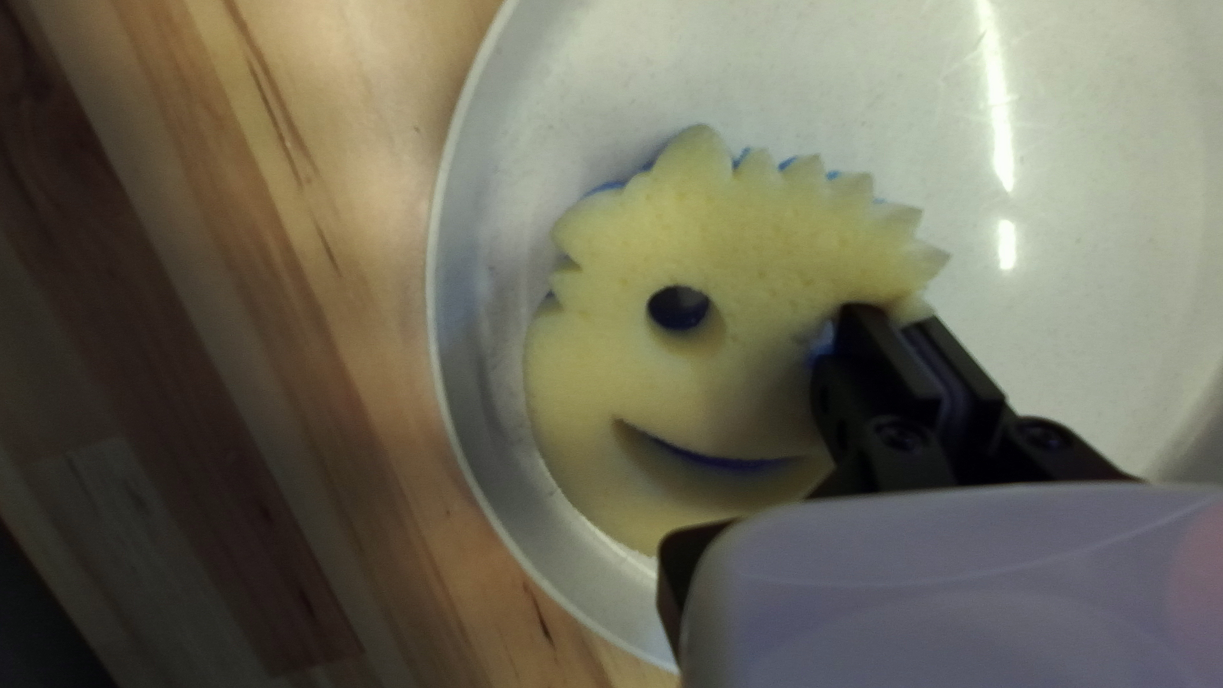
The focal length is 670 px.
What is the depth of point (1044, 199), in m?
0.187
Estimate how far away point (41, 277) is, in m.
0.183
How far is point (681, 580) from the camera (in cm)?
9.4
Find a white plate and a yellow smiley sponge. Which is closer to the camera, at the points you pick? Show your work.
White plate: at (1025, 111), depth ≈ 17.8 cm
Yellow smiley sponge: at (723, 249), depth ≈ 14.5 cm
Compare the depths: 14.5 < 17.8
Answer: yellow smiley sponge
